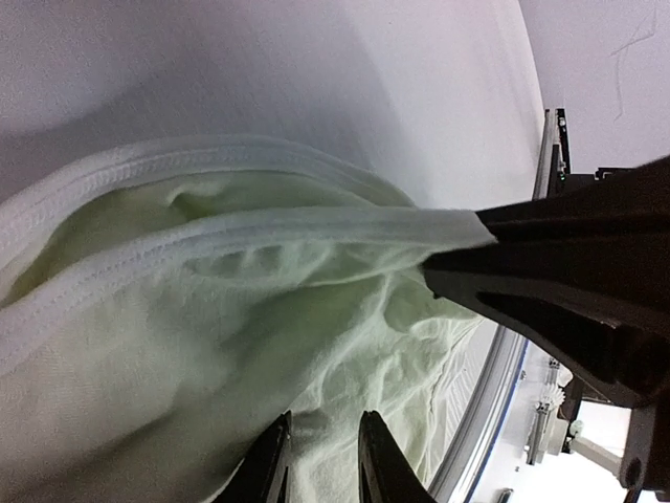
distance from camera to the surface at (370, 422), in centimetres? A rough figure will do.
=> 8 cm.
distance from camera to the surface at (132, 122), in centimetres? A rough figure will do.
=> 6 cm.
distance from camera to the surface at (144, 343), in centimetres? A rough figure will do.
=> 6 cm.
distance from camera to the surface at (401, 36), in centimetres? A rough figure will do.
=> 13 cm.
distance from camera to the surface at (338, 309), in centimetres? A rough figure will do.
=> 10 cm.
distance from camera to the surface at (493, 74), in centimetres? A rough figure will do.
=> 24 cm.
